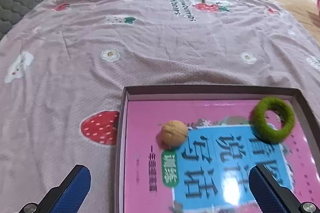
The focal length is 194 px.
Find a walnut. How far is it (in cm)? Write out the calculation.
Position in the image: (173, 133)
Edge pixels: (161, 131), (187, 135)
Size in pixels = √((187 - 161)² + (135 - 131)²) = 26 px
True size ≈ 3.3 cm
Depth = focal length × true size / size in pixels = 194 × 3.3 / 26 = 24.6 cm
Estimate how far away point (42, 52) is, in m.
0.343
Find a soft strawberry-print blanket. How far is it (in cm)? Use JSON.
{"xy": [143, 47], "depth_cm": 35.9}
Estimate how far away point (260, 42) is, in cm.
41.0
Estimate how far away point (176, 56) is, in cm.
35.1
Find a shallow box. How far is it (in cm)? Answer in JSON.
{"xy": [120, 172], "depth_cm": 21.2}
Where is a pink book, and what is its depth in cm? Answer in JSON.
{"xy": [205, 178], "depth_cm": 22.8}
